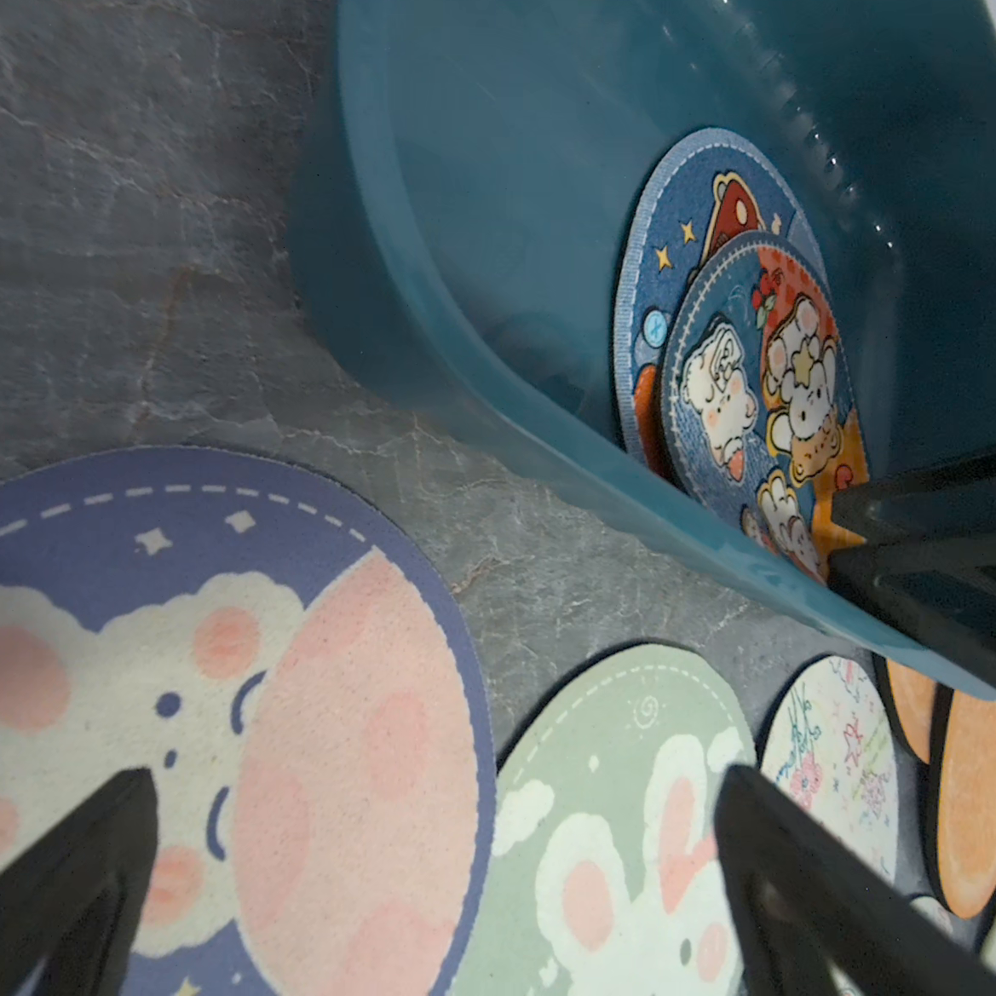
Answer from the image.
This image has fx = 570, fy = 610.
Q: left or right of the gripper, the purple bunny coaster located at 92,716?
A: Left!
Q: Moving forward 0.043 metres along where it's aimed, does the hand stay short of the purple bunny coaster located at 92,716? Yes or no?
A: No.
